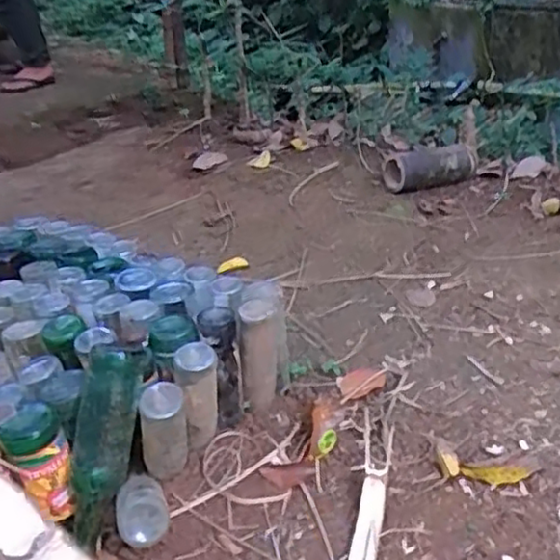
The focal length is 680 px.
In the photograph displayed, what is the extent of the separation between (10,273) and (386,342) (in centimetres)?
67.7

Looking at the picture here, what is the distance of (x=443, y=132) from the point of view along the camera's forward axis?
244.5 cm

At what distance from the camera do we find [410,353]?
4.101ft

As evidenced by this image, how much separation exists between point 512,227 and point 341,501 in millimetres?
949

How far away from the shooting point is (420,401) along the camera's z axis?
3.755ft

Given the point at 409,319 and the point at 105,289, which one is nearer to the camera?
the point at 105,289

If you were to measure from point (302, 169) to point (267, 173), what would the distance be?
0.340 ft

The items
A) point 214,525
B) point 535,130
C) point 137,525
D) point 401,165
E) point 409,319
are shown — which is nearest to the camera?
point 137,525

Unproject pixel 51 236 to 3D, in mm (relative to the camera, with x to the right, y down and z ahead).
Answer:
(-422, -81, 1289)

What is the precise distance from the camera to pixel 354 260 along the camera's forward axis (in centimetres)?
153.7

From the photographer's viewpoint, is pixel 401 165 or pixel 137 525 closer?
pixel 137 525

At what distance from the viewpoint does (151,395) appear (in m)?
0.911

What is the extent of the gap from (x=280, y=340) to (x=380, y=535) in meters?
0.324

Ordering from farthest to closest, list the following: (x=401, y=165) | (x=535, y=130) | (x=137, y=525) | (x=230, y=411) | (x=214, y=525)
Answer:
(x=535, y=130) → (x=401, y=165) → (x=230, y=411) → (x=214, y=525) → (x=137, y=525)

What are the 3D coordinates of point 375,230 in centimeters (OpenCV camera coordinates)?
(23.3, -12.0, 166.0)

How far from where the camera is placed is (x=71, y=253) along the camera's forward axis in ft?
4.024

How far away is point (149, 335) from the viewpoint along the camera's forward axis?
1.008 metres

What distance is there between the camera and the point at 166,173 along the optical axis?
2.060 metres

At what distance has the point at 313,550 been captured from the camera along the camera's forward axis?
2.985ft

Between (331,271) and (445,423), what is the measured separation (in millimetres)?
495

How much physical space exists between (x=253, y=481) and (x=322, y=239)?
0.721 m

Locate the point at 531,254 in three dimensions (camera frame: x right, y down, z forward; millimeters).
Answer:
(570, -57, 1525)

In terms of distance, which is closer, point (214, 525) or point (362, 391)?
point (214, 525)
